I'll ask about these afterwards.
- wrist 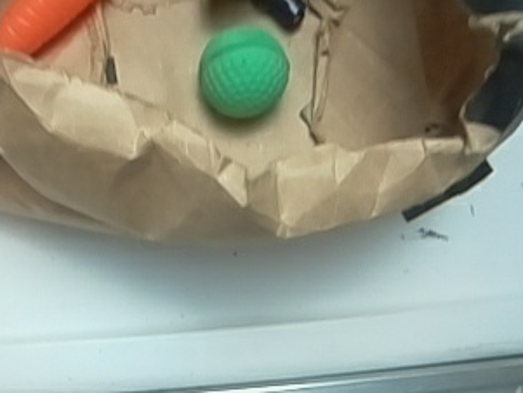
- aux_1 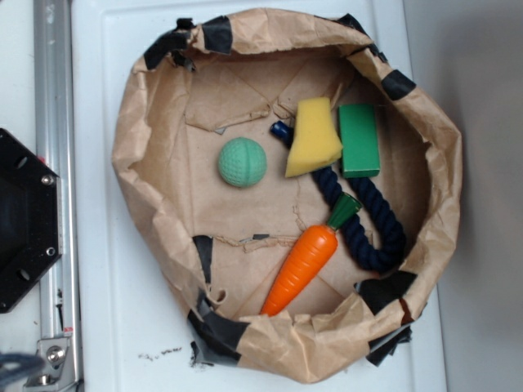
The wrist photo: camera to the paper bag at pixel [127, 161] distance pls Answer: 6.5 inches
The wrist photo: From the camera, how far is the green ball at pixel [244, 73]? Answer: 10.0 inches
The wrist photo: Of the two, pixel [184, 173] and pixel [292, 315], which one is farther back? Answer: pixel [292, 315]
